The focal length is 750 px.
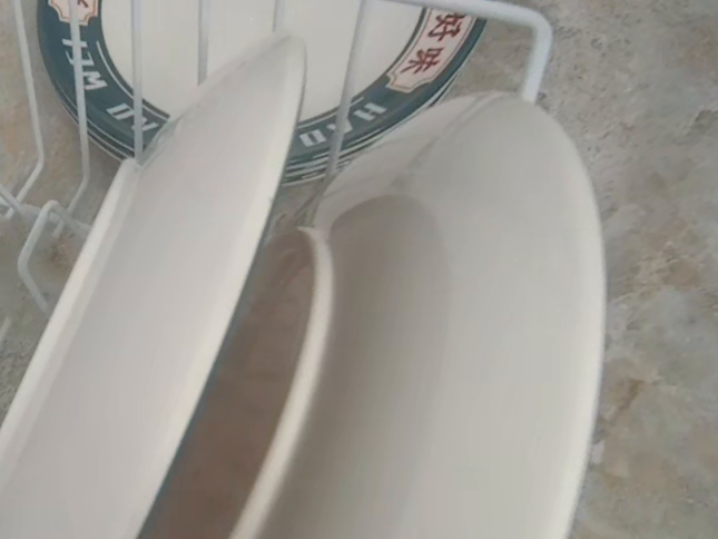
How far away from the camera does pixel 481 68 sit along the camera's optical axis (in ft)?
1.196

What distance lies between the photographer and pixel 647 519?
29.4 centimetres

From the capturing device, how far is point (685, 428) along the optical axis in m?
0.308

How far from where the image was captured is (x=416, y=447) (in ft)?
0.404

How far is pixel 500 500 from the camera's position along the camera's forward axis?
0.111m

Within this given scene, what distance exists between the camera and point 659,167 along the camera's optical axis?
0.351 m

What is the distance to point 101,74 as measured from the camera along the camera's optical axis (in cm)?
32.0

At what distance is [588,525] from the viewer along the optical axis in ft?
0.953

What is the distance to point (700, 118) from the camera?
0.361 metres

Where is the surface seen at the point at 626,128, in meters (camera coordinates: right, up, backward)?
(0.100, 0.053, -0.357)
